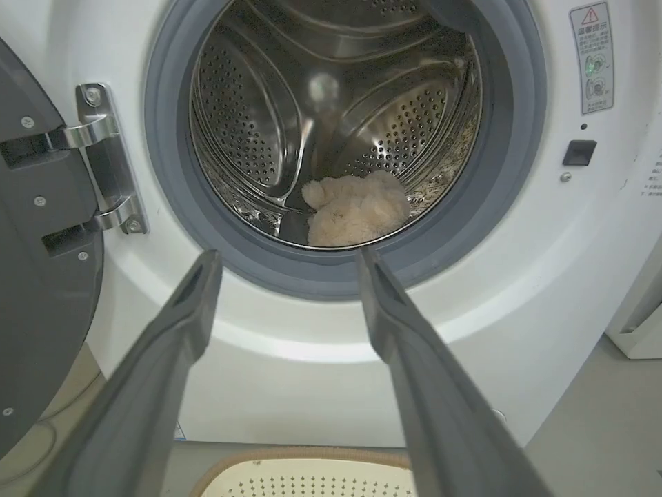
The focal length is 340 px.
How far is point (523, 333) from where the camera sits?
1.286 ft

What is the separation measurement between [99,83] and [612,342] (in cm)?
98.6

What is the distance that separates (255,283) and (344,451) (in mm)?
222

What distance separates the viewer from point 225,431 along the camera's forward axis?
0.499 meters

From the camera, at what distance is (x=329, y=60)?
20.70 inches

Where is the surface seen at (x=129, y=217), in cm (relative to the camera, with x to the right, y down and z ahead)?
(-20.0, -3.0, 31.3)

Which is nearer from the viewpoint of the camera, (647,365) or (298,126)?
(298,126)

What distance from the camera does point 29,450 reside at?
1.671 ft

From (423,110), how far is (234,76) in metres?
0.313

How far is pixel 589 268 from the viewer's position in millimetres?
346

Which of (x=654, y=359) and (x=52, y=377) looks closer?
(x=52, y=377)

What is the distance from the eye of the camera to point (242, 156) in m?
0.555

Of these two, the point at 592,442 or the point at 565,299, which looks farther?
the point at 592,442

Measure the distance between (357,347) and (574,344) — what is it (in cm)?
24.8

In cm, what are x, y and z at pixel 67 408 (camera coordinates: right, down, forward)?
(-49.5, 30.4, 57.7)

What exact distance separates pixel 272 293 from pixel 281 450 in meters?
0.191

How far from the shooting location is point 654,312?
0.655 metres

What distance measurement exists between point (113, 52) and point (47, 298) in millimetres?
210

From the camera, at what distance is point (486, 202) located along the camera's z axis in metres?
0.328

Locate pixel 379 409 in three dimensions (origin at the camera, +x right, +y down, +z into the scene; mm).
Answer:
(64, 220, 469)

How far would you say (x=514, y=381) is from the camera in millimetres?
441

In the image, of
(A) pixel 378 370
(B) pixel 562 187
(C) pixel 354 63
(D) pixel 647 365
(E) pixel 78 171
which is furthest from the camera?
(D) pixel 647 365

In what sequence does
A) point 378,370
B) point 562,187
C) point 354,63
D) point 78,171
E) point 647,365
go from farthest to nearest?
point 647,365 > point 354,63 > point 378,370 > point 562,187 > point 78,171
